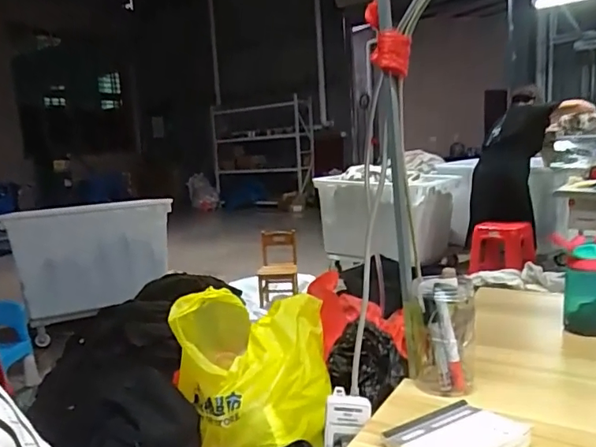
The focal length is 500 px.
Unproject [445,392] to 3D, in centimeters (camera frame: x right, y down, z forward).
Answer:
(19.9, 23.2, 68.7)

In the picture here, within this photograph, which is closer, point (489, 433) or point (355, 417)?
point (489, 433)

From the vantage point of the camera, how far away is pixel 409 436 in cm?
57.9

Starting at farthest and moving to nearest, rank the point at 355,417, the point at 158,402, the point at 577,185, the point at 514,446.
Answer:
1. the point at 577,185
2. the point at 158,402
3. the point at 355,417
4. the point at 514,446

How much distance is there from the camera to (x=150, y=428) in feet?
2.447

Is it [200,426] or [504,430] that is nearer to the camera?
[504,430]

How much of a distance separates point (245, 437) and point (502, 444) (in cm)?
33.0

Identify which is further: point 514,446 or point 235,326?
point 235,326

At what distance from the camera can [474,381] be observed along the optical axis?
0.732m

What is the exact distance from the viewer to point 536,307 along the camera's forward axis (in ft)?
3.299

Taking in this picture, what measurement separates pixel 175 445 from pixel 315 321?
30.4cm

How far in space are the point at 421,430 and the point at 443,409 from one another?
5.6cm

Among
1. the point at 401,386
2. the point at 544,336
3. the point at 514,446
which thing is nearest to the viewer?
the point at 514,446

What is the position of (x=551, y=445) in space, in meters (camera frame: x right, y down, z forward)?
(0.284, 0.250, 0.573)

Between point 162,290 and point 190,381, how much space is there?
5.045 ft

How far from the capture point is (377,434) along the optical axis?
60.6 cm

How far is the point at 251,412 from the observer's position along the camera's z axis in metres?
0.701

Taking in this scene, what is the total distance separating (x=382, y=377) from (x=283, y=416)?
0.638ft

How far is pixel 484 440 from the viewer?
22.03 inches

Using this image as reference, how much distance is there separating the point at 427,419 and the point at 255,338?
0.313 meters

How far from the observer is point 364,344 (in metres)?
0.862

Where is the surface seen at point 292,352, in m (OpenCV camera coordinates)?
(-0.009, 0.197, 0.760)

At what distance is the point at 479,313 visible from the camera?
0.988 meters
